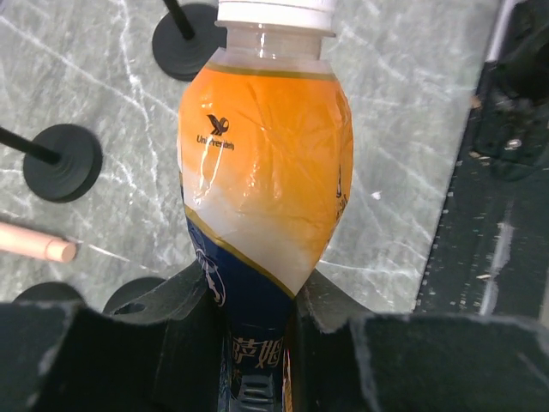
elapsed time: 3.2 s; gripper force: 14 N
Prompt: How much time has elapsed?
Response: 3.2 s

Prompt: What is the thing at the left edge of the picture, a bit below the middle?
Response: A pinkish-orange cylindrical stick

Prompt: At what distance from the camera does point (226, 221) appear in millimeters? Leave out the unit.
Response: 80

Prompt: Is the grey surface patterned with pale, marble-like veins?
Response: Yes, it has pale veins running across it like marble.

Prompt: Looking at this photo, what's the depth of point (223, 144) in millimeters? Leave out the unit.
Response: 79

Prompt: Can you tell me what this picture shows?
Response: A black gripper is holding a plastic bottle with a white cap and an orange, white and navy label above a grey marbled surface with several black round-based items on it.

